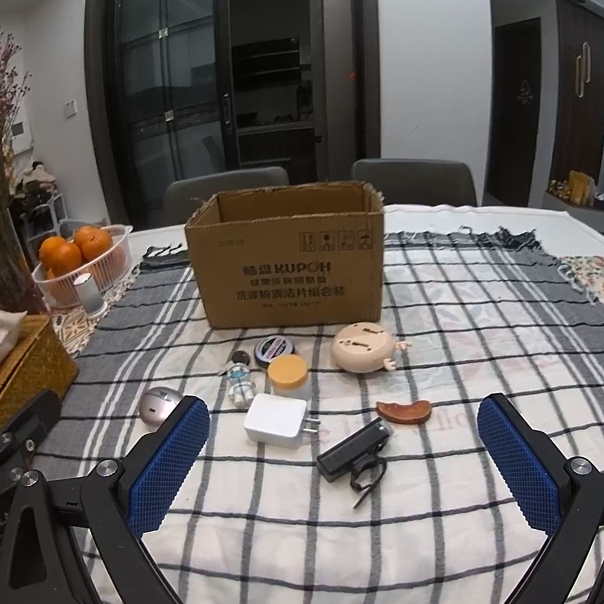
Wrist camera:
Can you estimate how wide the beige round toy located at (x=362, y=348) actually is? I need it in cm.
Probably around 7.4 centimetres.
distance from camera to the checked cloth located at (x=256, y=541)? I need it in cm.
Roughly 20.1 centimetres from the viewpoint.
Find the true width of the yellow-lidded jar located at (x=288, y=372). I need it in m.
Approximately 0.039 metres.
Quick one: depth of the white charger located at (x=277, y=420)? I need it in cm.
Roughly 27.8 centimetres from the viewpoint.
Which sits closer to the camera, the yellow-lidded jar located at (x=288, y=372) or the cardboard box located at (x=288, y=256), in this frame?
The nearer one is the yellow-lidded jar.
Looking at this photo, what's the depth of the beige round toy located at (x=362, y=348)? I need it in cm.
I'd say 33.6 centimetres.
